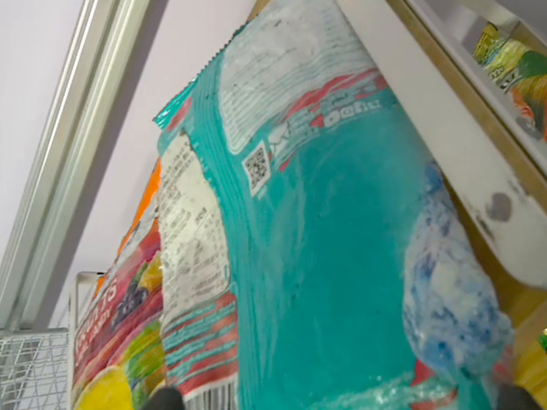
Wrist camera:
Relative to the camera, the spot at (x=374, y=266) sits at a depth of 0.119 m.
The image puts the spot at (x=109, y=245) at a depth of 0.446 m.
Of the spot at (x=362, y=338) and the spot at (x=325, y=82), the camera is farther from the spot at (x=325, y=82).
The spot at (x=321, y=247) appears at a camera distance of 0.130 m.
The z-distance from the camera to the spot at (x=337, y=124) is 0.134 m.
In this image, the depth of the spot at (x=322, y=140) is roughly 0.135 m.
